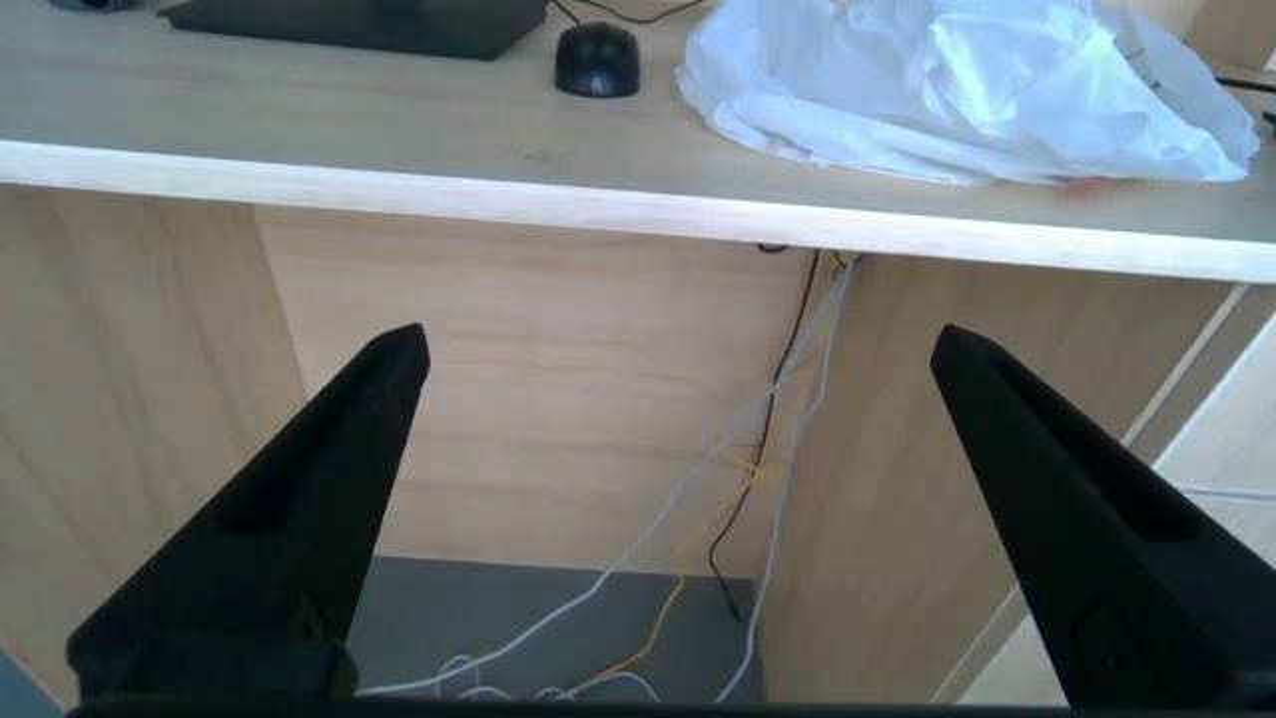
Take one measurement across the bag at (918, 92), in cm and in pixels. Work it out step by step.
True span: about 27.7 cm
Endpoints: (680, 92), (1227, 92)
Span in the image = 1227 - 680 = 547 px
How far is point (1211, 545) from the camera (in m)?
0.078
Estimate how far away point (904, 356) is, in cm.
63.1
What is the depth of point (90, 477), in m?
0.598
